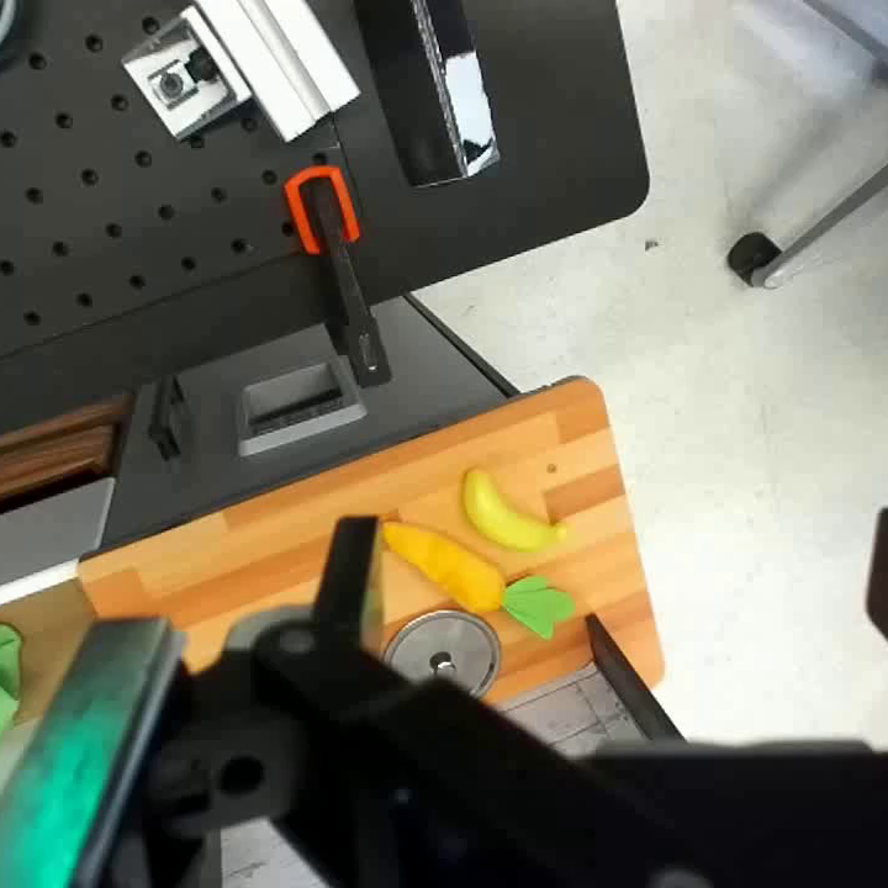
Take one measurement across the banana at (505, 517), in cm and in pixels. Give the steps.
Real size ~ 8.1 cm
Edges: (463, 489), (548, 546)
Size in the image = sqrt((548 - 463)**2 + (546 - 489)**2) = 102 px
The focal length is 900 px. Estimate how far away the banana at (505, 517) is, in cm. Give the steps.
Depth = focal length * real size / size in the image = 900 * 8.1 / 102 = 71.5 cm
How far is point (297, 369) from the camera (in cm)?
90.9
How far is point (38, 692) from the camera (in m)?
0.741
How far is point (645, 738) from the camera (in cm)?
71.0
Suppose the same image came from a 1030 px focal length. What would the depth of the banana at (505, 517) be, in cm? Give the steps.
Depth = focal length * real size / size in the image = 1030 * 8.1 / 102 = 81.8 cm
